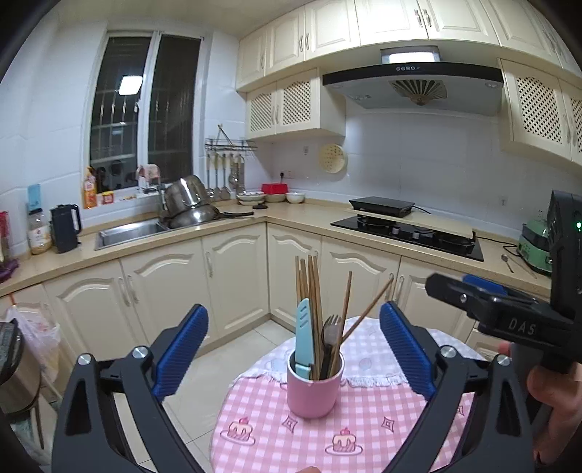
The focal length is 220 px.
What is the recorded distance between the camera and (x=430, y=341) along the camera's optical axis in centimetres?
8.1

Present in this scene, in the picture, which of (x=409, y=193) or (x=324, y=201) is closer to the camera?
(x=409, y=193)

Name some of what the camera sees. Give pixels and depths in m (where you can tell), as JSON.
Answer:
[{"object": "black hob", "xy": [407, 233], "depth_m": 0.927}, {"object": "kettle", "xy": [66, 227]}, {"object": "teal knife", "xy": [304, 337], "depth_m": 0.303}, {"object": "dark fork", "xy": [330, 329], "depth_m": 0.309}, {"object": "pink checked cloth", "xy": [349, 433]}, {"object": "pink cup", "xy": [315, 388], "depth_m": 0.246}]

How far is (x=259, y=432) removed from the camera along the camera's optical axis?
9.74 inches

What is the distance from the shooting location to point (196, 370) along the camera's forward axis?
1.069 meters

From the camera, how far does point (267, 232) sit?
135.6 cm

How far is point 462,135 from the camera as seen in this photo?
911 mm

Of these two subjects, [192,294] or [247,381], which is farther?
[192,294]

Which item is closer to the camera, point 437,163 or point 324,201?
point 437,163

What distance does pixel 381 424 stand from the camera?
251 millimetres

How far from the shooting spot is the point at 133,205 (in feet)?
3.928

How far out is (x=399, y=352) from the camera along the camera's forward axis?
92mm

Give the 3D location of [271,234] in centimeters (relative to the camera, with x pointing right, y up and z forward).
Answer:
(-13.0, 5.6, 133.8)

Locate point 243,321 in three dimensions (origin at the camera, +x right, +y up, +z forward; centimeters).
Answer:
(-32.6, -50.8, 138.4)

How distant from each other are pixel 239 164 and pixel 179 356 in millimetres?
1826

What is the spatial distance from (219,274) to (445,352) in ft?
3.946

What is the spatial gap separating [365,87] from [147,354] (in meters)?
1.298

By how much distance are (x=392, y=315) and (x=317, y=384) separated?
201mm
